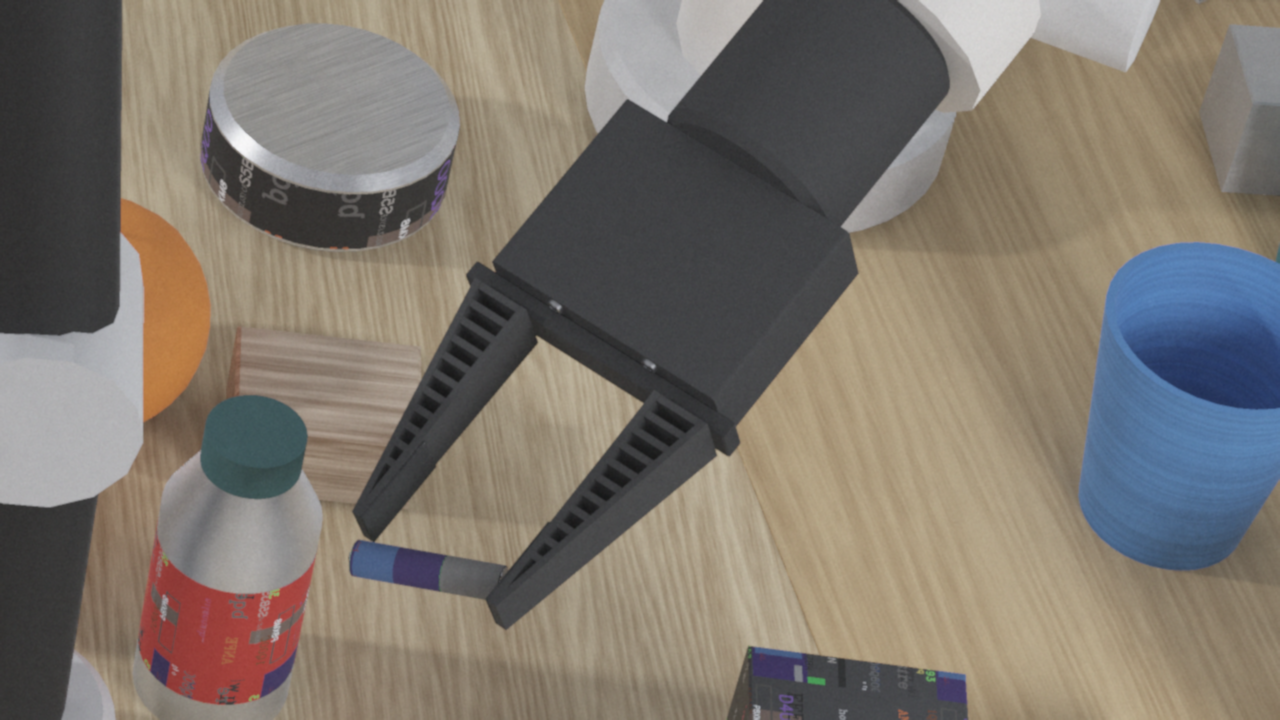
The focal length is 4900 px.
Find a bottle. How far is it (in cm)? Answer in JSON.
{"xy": [230, 569], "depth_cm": 143.0}
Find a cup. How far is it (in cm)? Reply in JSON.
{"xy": [1166, 440], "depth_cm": 156.1}
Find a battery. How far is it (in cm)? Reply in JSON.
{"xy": [424, 569], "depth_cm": 136.1}
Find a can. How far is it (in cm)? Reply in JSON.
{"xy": [329, 137], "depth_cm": 163.5}
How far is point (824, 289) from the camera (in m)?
1.387
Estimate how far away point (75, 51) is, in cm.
123.3
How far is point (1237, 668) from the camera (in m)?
1.581
